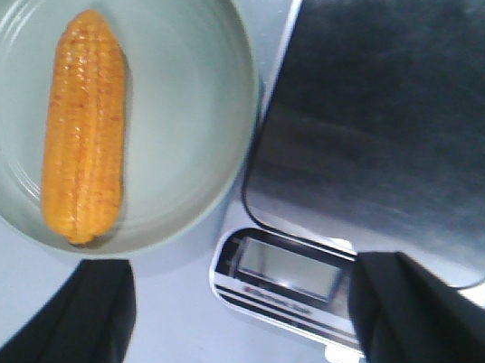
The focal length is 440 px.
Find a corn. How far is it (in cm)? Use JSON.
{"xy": [84, 130], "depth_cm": 24.8}
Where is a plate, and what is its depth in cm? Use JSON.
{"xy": [175, 22], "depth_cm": 27.1}
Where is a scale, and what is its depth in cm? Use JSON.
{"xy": [388, 148], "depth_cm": 22.5}
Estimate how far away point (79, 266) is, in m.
0.105
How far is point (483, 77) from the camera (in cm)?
21.5
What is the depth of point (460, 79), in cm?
21.7
